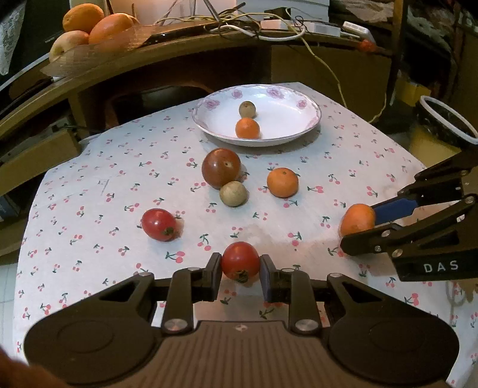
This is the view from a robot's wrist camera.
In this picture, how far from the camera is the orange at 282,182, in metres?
Maybe 0.215 metres.
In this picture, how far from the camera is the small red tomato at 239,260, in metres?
Maybe 0.140 metres.
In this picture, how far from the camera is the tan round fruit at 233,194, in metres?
Maybe 0.212 metres.
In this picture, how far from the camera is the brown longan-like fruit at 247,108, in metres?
Maybe 0.309 metres.
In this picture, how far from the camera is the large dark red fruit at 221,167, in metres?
Maybe 0.217 metres.
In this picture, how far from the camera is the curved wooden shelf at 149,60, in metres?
Maybe 0.300 metres.
